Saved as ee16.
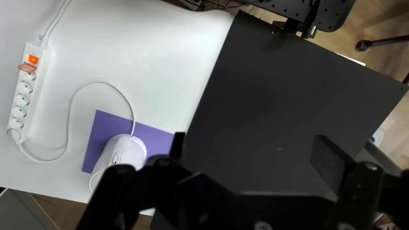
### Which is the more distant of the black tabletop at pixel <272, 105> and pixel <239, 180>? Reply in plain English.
Pixel <239, 180>, it's more distant.

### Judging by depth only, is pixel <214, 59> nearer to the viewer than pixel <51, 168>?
yes

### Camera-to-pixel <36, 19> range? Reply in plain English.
Maybe 0.613 m.

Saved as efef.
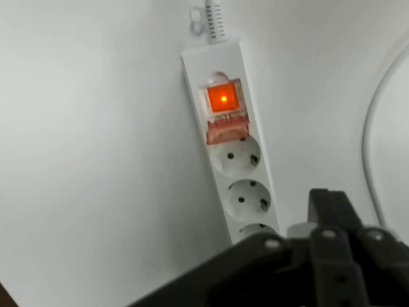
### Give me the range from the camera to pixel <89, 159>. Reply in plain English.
It's about 0.389 m away.

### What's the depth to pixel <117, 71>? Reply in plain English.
Around 0.360 m.

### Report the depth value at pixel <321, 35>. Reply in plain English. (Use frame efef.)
It's 0.331 m away.

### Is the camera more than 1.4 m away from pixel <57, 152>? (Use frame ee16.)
no

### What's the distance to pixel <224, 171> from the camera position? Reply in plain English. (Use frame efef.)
The camera is 0.340 m from pixel <224, 171>.

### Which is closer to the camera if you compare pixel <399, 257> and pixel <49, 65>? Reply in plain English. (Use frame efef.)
pixel <399, 257>

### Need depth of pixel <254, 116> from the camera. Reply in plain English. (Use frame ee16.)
That's 0.761 m.

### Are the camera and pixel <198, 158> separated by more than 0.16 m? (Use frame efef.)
yes

